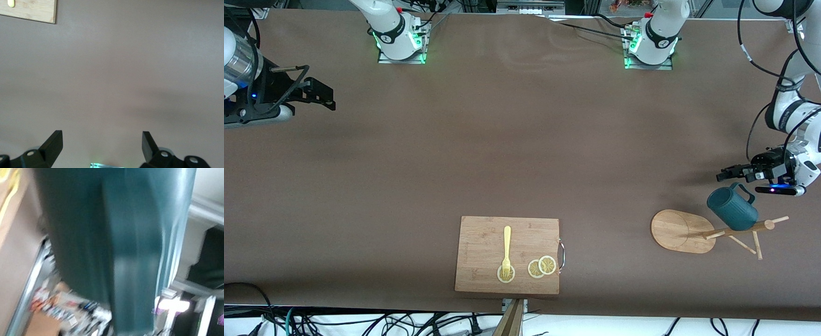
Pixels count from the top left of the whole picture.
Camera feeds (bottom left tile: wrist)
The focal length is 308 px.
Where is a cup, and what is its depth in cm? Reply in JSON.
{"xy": [112, 204], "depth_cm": 12.6}
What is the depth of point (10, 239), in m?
1.033
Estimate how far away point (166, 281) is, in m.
0.167
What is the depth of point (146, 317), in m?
0.162
